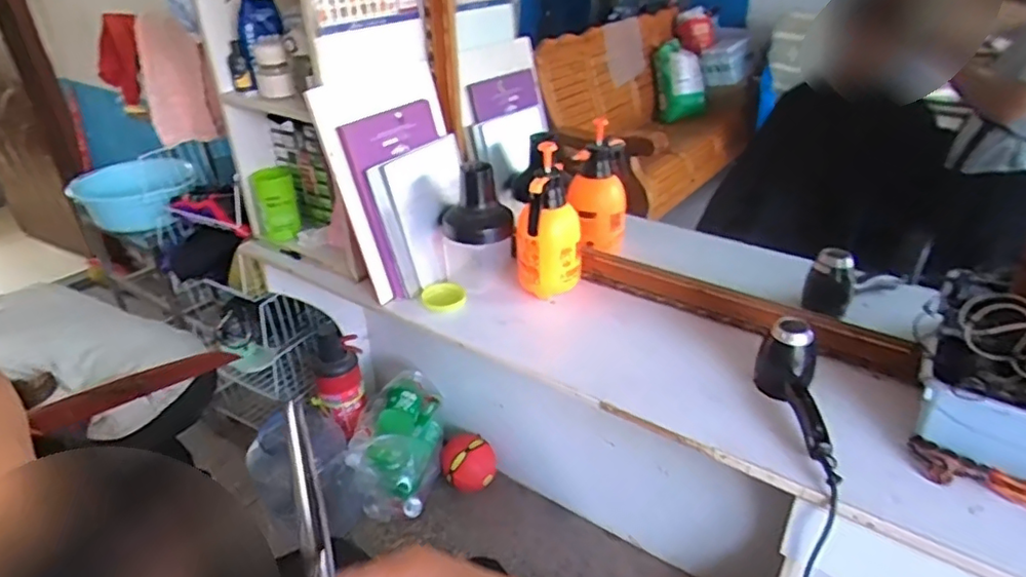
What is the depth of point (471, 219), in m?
1.264
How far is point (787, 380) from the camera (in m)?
0.892
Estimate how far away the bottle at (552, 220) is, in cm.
123.0
